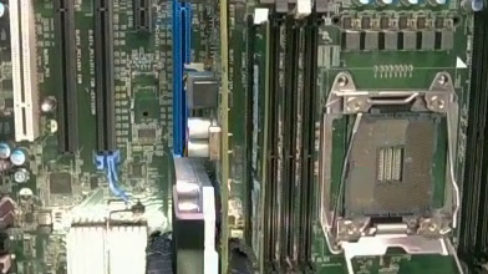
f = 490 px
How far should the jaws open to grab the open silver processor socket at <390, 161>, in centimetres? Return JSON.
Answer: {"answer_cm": 7}
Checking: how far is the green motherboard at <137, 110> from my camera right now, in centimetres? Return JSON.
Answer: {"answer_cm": 27}
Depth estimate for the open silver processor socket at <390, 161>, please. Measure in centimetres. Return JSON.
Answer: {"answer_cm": 27}
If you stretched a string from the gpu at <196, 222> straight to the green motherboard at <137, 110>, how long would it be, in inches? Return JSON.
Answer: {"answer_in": 5}
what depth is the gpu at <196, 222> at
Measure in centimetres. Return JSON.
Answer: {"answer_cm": 13}
